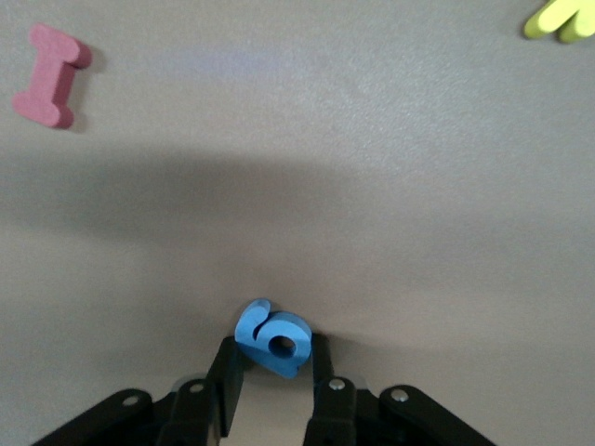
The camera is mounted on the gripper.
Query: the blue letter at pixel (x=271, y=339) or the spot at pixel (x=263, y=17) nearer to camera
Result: The spot at pixel (x=263, y=17)
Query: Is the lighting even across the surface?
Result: No, soft shadows darken parts of the surface.
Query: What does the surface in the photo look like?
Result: It is a plain, smooth, greyish surface.
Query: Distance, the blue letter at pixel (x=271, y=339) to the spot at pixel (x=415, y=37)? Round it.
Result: 13cm
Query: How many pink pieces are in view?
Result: There is one pink piece.
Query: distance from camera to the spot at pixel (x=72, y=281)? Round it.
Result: 15cm
